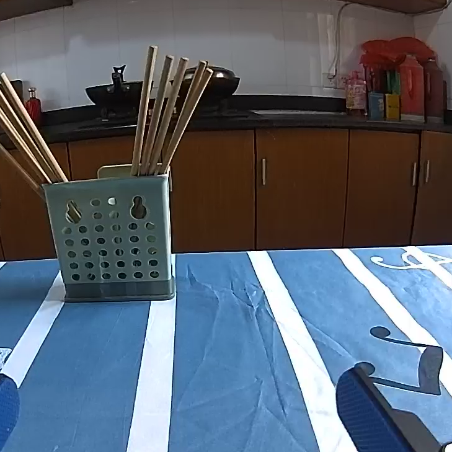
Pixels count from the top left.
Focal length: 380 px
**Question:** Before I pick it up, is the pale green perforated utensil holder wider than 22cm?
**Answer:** no

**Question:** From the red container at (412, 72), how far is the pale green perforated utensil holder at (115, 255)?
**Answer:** 186.8cm or so.

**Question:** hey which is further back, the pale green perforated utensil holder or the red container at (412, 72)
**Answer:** The red container, it's more distant.

